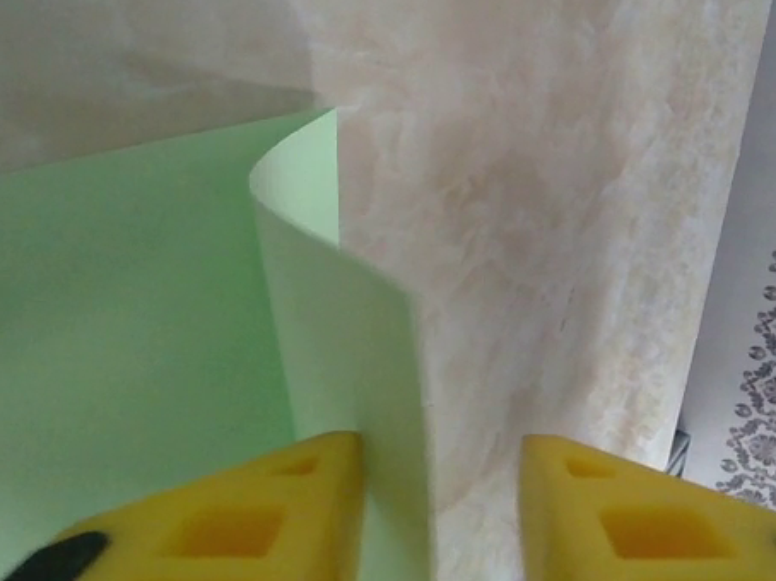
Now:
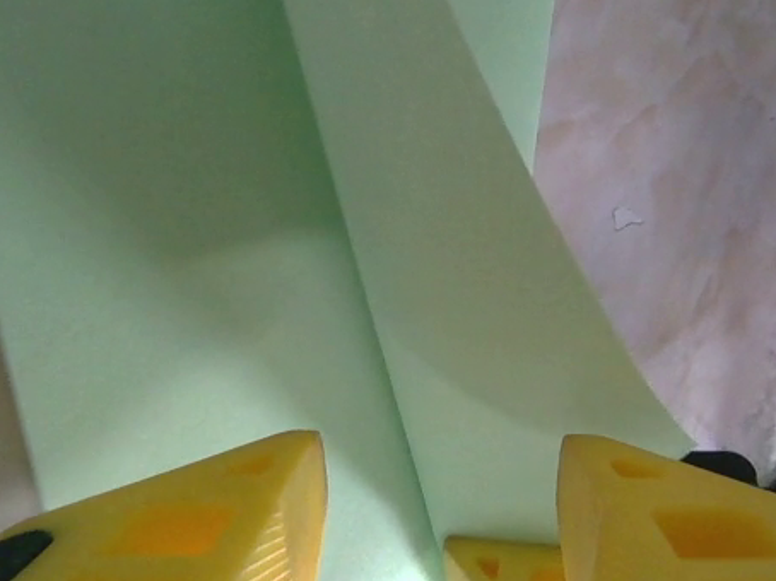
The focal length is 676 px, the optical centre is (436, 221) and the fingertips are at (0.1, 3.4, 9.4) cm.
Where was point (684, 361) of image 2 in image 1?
[479, 508]
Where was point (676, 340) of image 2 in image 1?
[469, 493]
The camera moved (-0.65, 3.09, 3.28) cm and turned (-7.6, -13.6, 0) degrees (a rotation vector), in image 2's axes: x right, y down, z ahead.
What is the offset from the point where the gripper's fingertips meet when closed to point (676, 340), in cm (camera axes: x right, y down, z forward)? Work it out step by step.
Match in image 1: (469, 493)
Lens distortion: small
With the camera's turn undone = (469, 493) rotated by (7.6, 13.6, 0) degrees = (630, 402)
Shift in y = 402 − 340 = 62 px
Pixels from centre = 402 − 221 = 181 px
Depth = (focal length × move down − pixels from centre × move ahead) ÷ shift = (676 × 3.09 − 181 × 3.28) ÷ 62 = (2088.84 − 593.68) ÷ 62 = 1495.16 ÷ 62 = 24.1 cm
Right of the camera = (x − centre x) × depth ÷ focal length = (676 − 436) × 24.1 ÷ 676 = 8.6 cm
Down from the camera = (y − centre y) × depth ÷ focal length = (340 − 221) × 24.1 ÷ 676 = 4.2 cm
From the fingertips = (right, down, depth) − fingertips = (8.6, 4.2, 24.1) − (0.1, 3.4, 9.4) = (8.5, 0.8, 14.7) cm
Would the fingertips close on that exact spot? no
